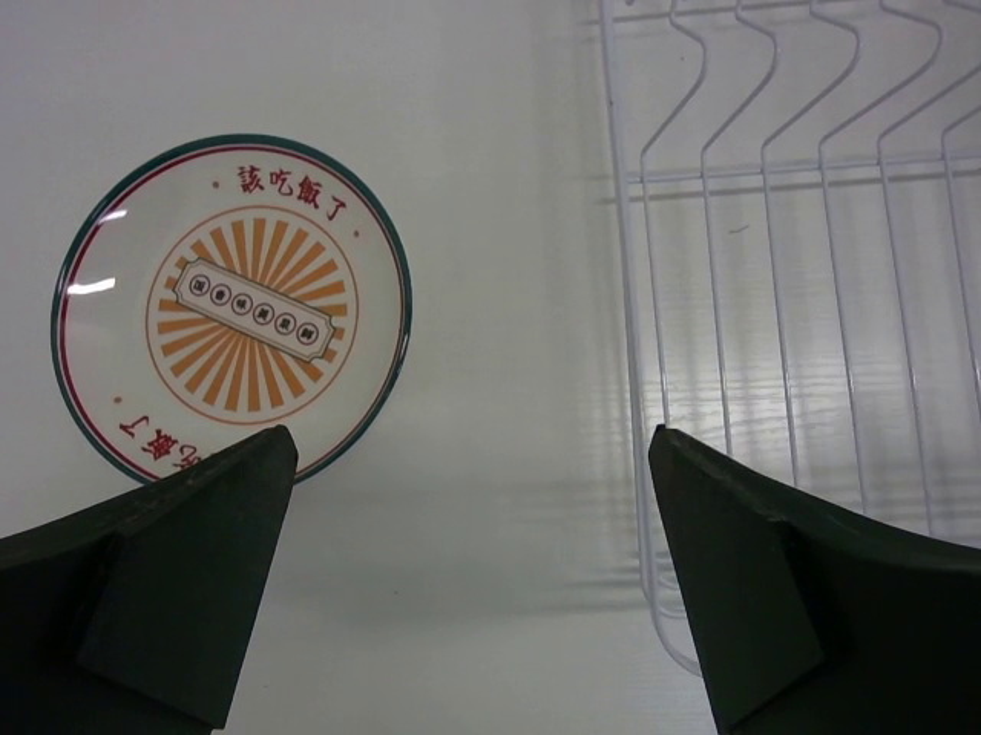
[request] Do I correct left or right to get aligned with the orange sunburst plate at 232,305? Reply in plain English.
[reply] I'd say left.
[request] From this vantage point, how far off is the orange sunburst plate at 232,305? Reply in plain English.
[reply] Approximately 33.7 centimetres.
